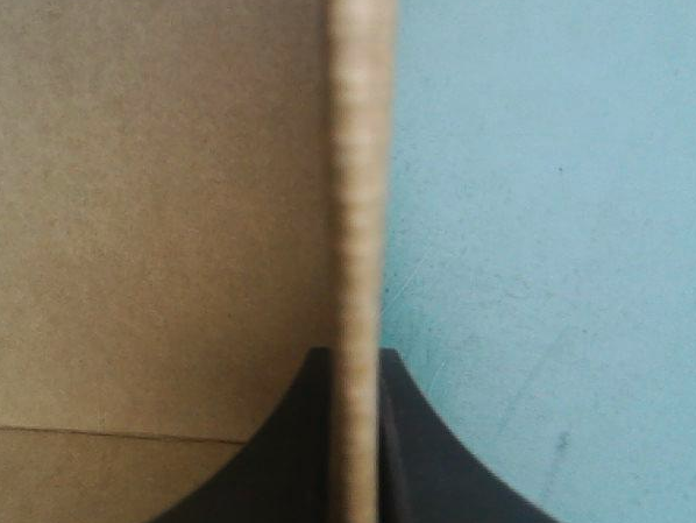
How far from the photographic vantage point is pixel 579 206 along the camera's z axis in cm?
32.0

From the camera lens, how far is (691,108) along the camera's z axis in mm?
323

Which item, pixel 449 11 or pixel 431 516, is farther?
pixel 449 11

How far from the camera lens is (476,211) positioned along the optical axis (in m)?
0.32

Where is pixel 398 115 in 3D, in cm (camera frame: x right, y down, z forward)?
(2.9, -8.4, 32.9)

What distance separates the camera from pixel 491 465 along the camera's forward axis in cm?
30.8

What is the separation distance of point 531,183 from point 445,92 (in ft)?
0.23

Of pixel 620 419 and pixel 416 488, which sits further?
pixel 620 419

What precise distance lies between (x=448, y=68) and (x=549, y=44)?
0.06m

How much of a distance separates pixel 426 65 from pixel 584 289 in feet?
0.51

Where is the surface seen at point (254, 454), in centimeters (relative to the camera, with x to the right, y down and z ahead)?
(-1.3, 2.7, 8.1)

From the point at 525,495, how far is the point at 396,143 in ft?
0.66

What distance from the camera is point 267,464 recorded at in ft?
0.26

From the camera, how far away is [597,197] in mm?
320

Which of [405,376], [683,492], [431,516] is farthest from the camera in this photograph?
[683,492]

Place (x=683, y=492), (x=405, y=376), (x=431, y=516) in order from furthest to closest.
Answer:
(x=683, y=492), (x=405, y=376), (x=431, y=516)

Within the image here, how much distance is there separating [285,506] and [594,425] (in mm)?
282

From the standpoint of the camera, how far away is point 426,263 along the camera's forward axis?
12.58 inches

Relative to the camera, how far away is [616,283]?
1.032ft

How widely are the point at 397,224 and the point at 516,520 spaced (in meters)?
0.26

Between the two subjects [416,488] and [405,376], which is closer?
[416,488]

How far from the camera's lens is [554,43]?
1.082 ft

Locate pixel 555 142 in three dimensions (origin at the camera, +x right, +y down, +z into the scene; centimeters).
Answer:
(11.7, -6.7, 32.4)
